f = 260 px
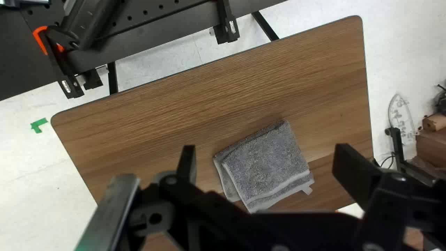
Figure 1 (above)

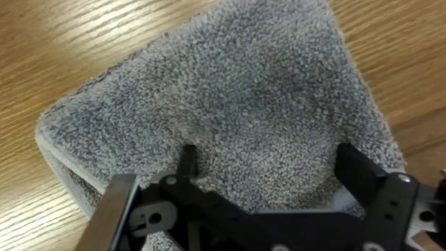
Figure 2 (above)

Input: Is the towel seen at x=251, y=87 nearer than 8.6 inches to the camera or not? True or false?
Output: true
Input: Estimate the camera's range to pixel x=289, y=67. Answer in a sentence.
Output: That's 5.9 inches.
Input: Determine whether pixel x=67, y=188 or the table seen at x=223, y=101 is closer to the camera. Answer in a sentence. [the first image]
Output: The table seen at x=223, y=101 is in front.
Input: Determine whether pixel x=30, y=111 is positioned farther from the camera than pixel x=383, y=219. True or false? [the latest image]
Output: true
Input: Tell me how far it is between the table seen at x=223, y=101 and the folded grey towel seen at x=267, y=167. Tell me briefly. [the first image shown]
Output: Around 7.1 inches.
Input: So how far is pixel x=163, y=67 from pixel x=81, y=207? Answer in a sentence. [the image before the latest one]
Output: The distance is about 32.2 inches.
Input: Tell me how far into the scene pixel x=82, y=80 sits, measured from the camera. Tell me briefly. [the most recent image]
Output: About 6.7 inches.
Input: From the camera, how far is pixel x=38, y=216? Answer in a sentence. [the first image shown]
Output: It's roughly 49.9 inches from the lens.
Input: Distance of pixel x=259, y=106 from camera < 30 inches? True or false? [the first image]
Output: true
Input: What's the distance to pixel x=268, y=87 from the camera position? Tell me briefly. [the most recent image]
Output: 6.0 inches from the camera.
